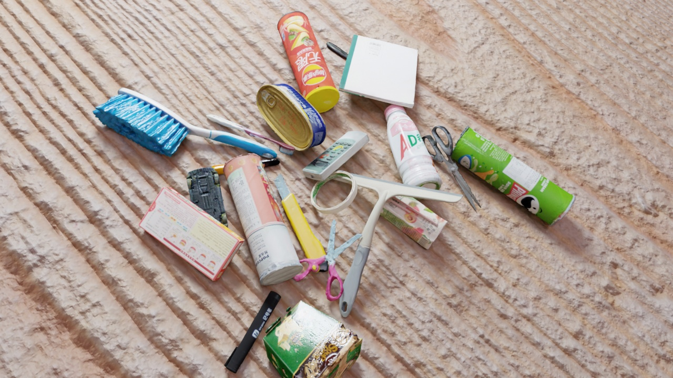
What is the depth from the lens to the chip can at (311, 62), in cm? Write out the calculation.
Edges: (286, 14), (327, 111)
Actual span parallel to the image plane ~ 21.2 cm
Span in pixels = sqrt((327 - 286)**2 + (111 - 14)**2) = 105 px
Focal length ~ 480 px
Depth = focal length * actual span / span in pixels = 480 * 21.2 / 105 = 96.9 cm
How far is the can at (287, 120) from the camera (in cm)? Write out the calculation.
Edges: (261, 86), (318, 145)
Actual span parallel to the image plane ~ 15.1 cm
Span in pixels = sqrt((318 - 261)**2 + (145 - 86)**2) = 82 px
Depth = focal length * actual span / span in pixels = 480 * 15.1 / 82 = 88.4 cm
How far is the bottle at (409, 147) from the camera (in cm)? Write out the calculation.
Edges: (392, 104), (429, 188)
Actual span parallel to the image plane ~ 17.3 cm
Span in pixels = sqrt((429 - 392)**2 + (188 - 104)**2) = 92 px
Depth = focal length * actual span / span in pixels = 480 * 17.3 / 92 = 90.3 cm
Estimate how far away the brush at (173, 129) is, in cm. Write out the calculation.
Edges: (118, 91), (276, 157)
Actual span parallel to the image plane ~ 30.7 cm
Span in pixels = sqrt((276 - 118)**2 + (157 - 91)**2) = 171 px
Depth = focal length * actual span / span in pixels = 480 * 30.7 / 171 = 86.2 cm
